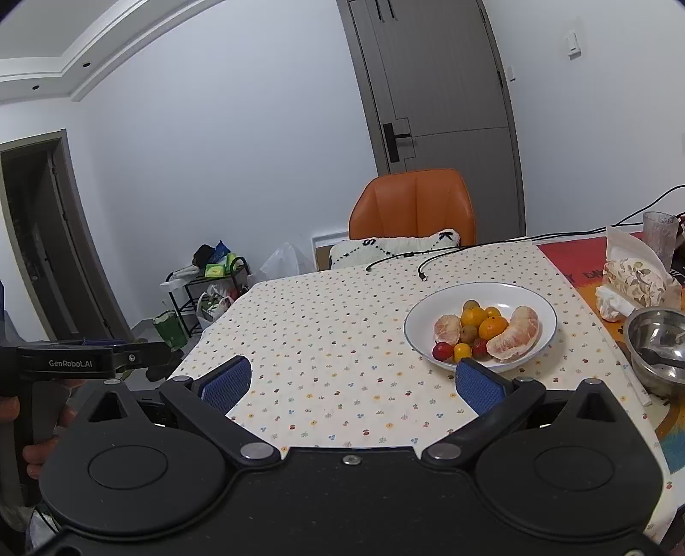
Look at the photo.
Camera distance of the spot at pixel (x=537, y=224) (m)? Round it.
1.6

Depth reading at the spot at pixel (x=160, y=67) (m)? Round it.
1.6

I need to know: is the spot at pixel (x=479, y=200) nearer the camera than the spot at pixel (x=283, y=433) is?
no

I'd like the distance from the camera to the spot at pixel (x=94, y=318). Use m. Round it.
2.3

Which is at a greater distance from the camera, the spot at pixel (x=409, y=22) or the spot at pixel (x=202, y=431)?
spot at pixel (x=409, y=22)

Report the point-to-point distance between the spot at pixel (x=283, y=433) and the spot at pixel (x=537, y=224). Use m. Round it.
1.8

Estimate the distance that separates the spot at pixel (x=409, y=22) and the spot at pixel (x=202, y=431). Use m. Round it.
2.1

